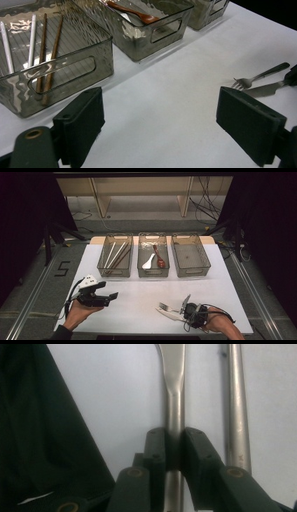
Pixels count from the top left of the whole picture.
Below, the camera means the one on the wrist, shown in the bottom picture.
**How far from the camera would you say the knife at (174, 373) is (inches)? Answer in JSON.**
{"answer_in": 3.7}

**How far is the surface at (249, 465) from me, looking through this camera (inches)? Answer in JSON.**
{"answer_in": 4.3}

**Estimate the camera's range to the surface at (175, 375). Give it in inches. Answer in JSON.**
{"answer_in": 3.7}

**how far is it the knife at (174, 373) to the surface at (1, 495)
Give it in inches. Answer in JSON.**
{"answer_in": 7.2}

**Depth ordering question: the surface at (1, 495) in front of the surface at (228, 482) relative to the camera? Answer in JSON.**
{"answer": false}

